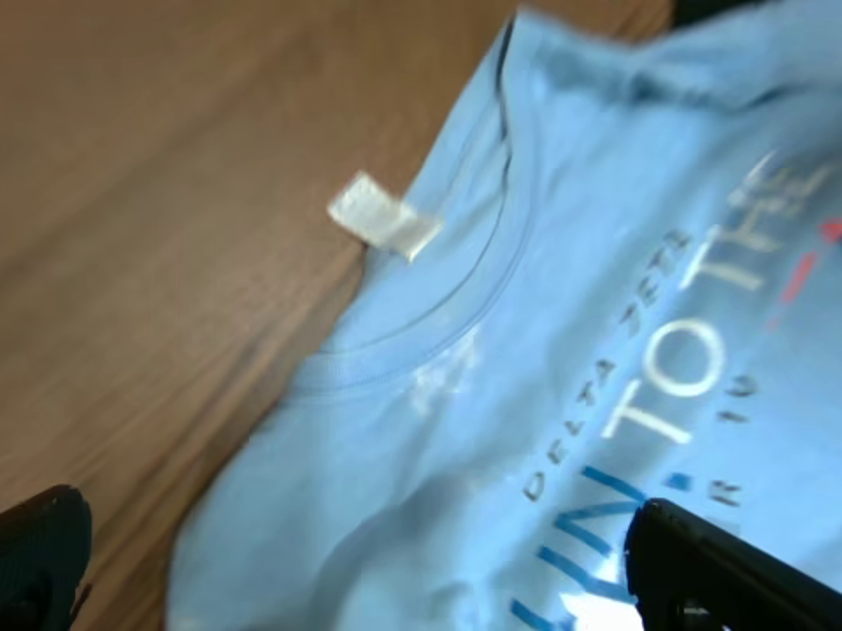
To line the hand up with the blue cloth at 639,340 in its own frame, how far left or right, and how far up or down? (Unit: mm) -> 134 right, then 58 down
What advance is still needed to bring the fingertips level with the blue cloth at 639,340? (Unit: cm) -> 17.0
